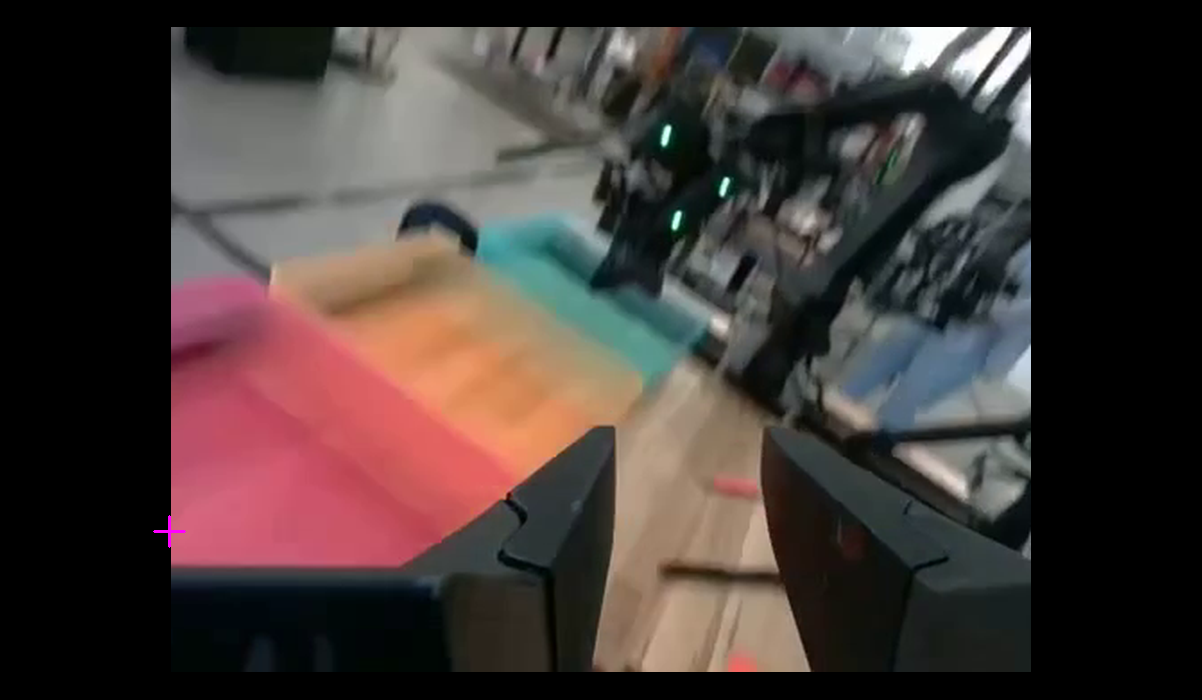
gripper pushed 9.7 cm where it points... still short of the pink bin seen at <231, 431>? Yes
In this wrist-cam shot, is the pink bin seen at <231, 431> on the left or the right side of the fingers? With the gripper as reference, the pink bin seen at <231, 431> sits to the left.
